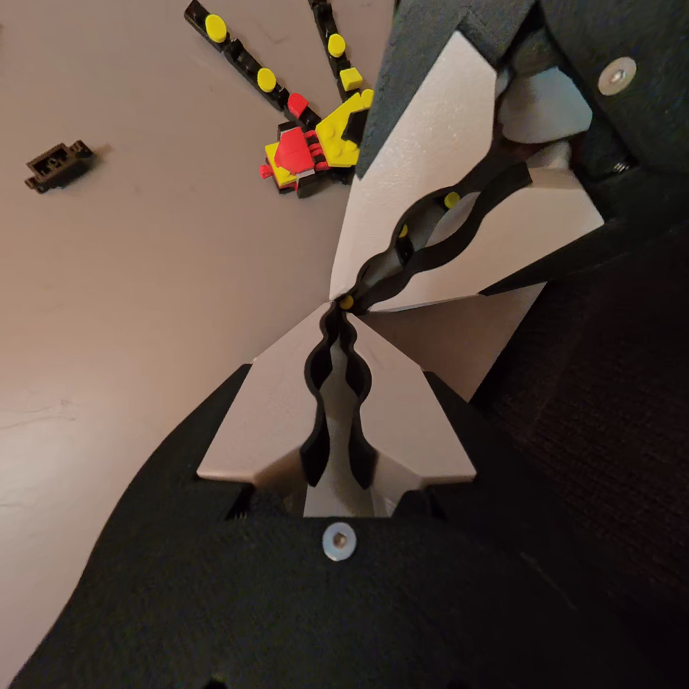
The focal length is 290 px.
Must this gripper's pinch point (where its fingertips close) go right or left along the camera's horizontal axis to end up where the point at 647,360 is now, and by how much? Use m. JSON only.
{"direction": "right", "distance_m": 0.159}

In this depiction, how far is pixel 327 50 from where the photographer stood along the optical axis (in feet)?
0.456

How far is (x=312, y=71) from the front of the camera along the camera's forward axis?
142 mm

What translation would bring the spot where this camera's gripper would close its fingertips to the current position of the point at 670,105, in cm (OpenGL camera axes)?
(7.0, 3.7, 9.1)

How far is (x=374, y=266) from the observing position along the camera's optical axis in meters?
0.160

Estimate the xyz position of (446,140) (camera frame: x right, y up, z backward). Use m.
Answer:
(0.028, 0.057, -0.080)

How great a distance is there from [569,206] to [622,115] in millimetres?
21

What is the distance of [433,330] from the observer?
17.2 cm

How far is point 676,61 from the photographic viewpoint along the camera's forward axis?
5.8 centimetres

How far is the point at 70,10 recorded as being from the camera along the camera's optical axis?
11.7 cm

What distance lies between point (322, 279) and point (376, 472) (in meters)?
0.107

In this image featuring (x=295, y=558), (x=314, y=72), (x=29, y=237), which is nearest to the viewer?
(x=295, y=558)

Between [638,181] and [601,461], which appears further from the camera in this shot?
[601,461]

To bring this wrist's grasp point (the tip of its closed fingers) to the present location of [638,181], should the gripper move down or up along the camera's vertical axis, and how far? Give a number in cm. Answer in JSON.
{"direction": "up", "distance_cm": 2.8}

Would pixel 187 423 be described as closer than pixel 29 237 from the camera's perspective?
Yes

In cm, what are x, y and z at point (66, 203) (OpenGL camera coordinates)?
(-11.8, 6.0, -12.3)

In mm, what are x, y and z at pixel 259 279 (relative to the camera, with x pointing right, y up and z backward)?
(-42, 33, -145)

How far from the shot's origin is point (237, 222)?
0.460 feet

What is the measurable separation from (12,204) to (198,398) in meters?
0.109

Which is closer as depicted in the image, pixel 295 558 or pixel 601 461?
pixel 295 558

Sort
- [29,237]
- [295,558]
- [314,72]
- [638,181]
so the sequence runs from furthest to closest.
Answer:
[314,72], [29,237], [638,181], [295,558]

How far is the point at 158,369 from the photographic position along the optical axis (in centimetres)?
13.8

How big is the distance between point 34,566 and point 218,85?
0.776ft

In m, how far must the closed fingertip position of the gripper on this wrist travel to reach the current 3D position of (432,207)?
0.081

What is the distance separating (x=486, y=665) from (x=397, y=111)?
114 millimetres

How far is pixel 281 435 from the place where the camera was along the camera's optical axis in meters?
0.074

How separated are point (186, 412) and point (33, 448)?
63 mm
